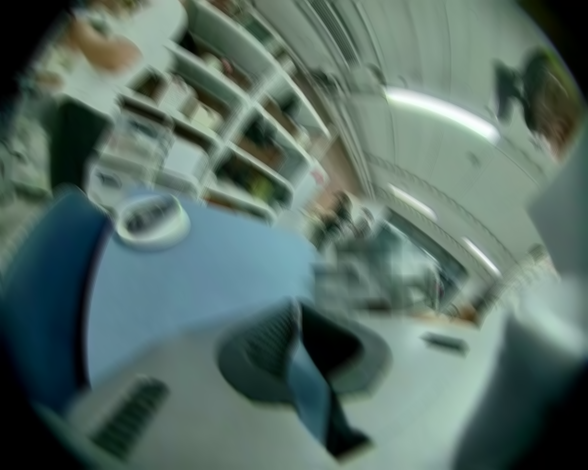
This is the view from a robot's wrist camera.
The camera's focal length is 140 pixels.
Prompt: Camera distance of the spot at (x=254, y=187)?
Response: 1.72m.

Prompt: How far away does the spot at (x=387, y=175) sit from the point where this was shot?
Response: 3.13m.

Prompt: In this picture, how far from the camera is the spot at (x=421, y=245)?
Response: 3.50m.

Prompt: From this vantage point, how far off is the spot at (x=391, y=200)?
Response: 4.11m.

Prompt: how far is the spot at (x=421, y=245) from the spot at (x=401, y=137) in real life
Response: 3.49m.

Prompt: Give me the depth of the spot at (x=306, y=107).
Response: 1.19m.

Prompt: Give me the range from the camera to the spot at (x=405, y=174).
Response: 2.50m.

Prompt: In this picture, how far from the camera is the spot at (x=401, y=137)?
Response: 1.71m.

